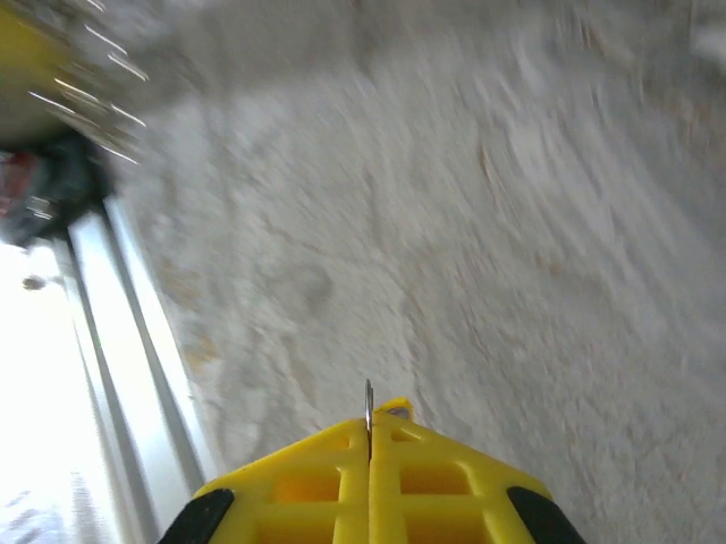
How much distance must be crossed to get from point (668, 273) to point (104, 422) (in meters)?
0.272

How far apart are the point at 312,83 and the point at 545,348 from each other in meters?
0.196

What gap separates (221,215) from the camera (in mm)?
250

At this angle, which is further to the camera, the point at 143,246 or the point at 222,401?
the point at 143,246

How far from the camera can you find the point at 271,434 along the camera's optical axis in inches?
7.82

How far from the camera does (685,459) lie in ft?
0.493

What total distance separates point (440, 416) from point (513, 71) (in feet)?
0.562

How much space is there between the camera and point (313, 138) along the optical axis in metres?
0.248

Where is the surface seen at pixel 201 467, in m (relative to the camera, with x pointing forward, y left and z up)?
(0.204, 0.076, -0.091)

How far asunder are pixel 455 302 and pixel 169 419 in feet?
0.493

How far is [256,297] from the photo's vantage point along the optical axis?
22.5 centimetres

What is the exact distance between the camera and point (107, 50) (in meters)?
0.341

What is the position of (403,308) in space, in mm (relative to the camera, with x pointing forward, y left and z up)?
(199, -17, -16)

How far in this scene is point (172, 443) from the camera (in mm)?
212

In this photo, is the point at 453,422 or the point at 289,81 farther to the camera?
the point at 289,81

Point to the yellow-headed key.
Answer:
(394, 405)

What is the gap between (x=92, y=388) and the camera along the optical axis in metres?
0.239
